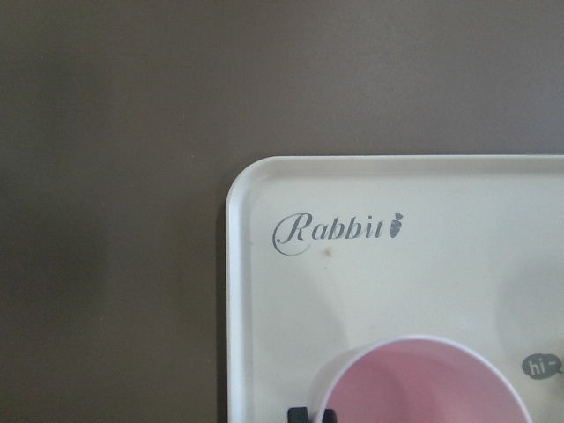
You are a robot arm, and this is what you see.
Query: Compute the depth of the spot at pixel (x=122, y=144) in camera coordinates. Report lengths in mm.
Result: Its depth is about 264 mm.
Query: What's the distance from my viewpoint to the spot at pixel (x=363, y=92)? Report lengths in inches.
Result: Looks like 11.4 in.
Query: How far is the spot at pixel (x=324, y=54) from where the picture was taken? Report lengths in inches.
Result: I'd say 11.5 in.
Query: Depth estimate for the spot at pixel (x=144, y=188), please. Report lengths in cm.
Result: Roughly 26.0 cm from the viewpoint.
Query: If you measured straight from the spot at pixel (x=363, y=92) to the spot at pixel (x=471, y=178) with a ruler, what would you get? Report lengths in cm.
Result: Around 9.6 cm.
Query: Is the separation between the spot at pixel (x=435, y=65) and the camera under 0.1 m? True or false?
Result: false
